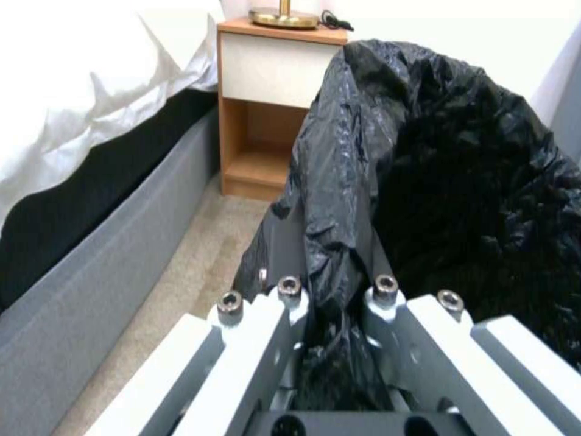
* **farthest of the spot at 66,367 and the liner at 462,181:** The spot at 66,367.
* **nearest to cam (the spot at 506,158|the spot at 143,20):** The spot at 506,158.
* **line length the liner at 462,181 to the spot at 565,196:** 6 cm.
